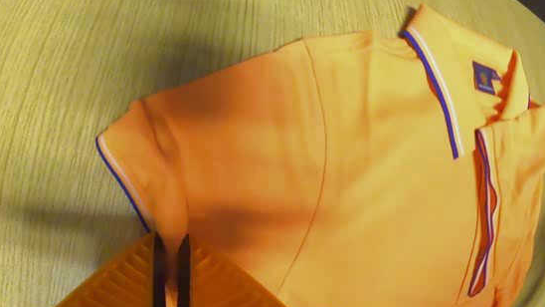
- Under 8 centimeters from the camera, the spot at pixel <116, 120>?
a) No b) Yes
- a
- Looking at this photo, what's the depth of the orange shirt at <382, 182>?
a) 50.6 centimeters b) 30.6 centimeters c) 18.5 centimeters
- c
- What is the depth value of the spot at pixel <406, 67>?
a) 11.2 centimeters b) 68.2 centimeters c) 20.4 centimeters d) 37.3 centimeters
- c
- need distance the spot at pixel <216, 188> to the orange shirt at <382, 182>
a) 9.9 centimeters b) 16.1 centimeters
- a
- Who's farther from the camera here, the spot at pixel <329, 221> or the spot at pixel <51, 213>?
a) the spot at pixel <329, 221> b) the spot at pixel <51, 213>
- a
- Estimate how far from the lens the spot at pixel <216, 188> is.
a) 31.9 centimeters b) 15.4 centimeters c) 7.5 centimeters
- b
